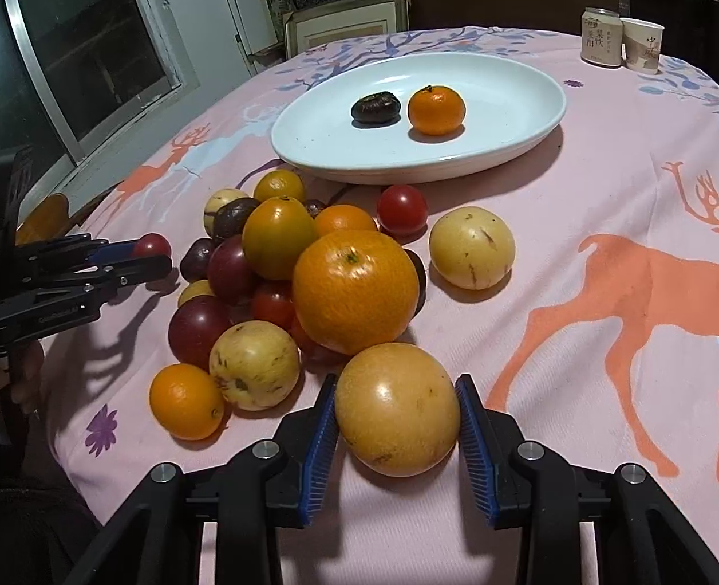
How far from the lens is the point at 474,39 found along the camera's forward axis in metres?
0.480

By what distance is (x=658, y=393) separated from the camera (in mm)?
105

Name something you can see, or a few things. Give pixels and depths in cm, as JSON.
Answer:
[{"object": "tomato", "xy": [152, 246], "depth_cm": 22.6}, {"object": "yellow passion fruit", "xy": [398, 408], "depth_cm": 9.5}, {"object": "paper cup", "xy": [641, 44], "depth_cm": 28.3}, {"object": "white oval plate", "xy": [517, 93], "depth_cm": 27.4}, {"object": "dark fruit", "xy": [376, 108], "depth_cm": 28.1}, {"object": "orange mandarin", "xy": [435, 110], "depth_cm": 23.5}]

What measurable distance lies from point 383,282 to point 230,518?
0.287 ft

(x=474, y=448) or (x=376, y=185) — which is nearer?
(x=474, y=448)

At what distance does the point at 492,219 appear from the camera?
155 mm

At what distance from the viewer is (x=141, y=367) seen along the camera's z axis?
191mm

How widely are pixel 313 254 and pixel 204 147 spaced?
0.371 metres

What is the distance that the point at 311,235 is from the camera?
16.2 centimetres

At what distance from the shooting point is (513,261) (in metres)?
0.169

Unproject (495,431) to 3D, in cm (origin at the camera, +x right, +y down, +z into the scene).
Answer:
(3.6, 3.7, 8.4)

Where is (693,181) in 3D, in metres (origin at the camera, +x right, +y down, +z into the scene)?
(0.240, -0.084, 0.160)

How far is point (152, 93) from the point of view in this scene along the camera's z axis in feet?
3.697

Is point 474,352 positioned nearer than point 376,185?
Yes

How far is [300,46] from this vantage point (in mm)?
1370

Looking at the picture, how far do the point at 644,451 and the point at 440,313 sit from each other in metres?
0.112

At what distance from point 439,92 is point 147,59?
1.515 meters

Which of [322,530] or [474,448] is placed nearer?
[474,448]
